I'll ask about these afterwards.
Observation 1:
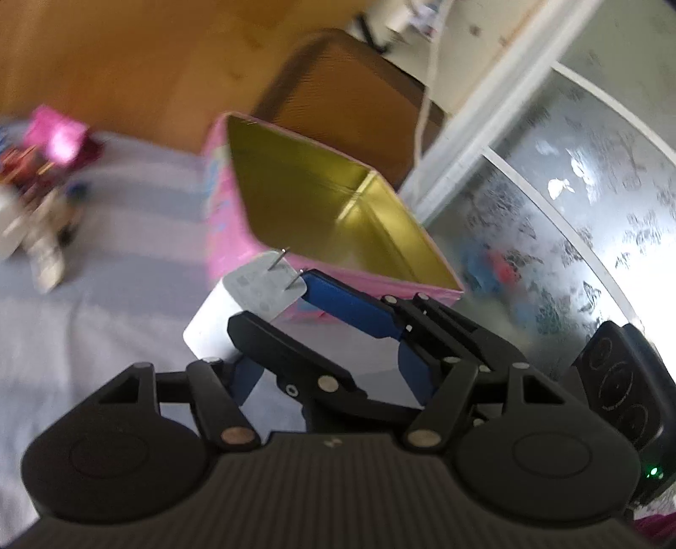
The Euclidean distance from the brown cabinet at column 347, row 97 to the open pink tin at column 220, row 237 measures 29.7 centimeters.
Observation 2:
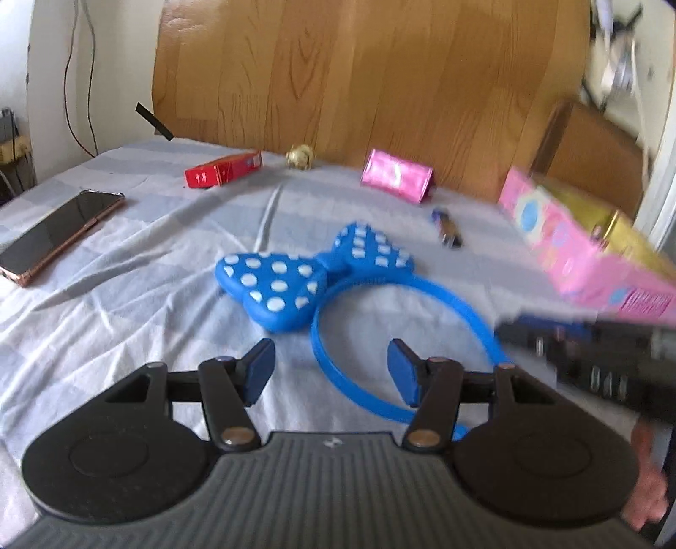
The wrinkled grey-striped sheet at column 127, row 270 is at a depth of 20.4 centimeters.
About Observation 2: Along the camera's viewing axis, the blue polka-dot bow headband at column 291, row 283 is 19.9 centimeters out.
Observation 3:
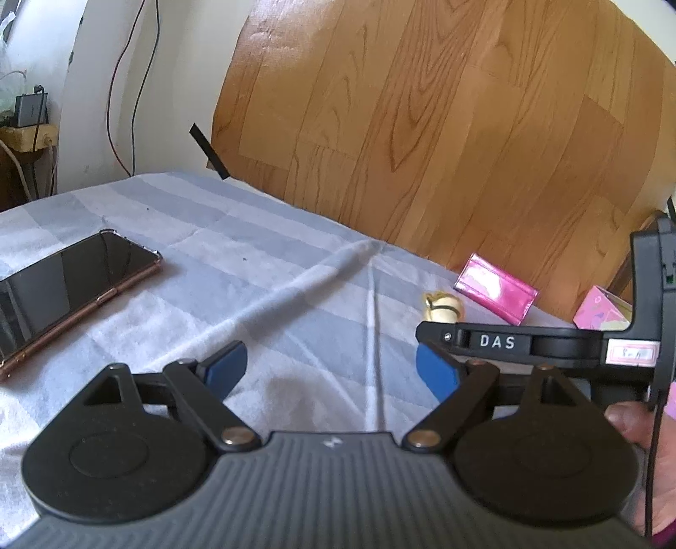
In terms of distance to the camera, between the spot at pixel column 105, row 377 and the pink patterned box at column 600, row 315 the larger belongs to the pink patterned box at column 600, row 315.
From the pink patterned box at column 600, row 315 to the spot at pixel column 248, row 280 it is 47.6 centimeters.
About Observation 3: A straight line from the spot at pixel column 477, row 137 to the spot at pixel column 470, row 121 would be 2.2 centimeters long.
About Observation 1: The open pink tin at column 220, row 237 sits 28.4 centimeters from the camera.
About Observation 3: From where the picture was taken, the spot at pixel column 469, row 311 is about 31.9 centimeters away.
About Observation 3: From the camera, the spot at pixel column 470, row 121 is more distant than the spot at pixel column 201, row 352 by 18.7 centimeters.
